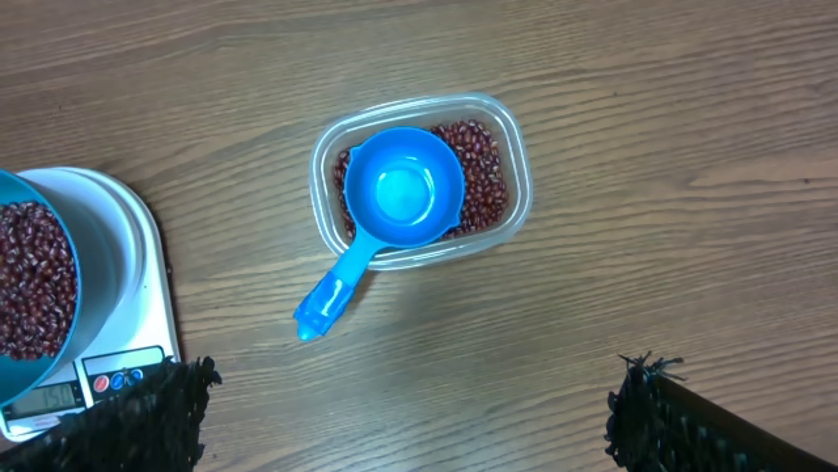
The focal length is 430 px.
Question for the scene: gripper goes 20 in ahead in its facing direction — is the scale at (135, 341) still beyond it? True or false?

false

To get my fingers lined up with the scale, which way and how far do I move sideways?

left by 9.3 in

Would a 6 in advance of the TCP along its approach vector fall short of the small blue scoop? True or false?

true

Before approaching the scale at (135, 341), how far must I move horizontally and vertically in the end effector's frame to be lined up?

left by 9.3 in, down by 6.2 in

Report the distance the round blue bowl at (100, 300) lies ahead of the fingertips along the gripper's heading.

7.1 in

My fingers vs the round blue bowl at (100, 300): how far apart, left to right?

left by 8.9 in

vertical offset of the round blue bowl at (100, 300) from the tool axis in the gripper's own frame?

down by 3.8 in

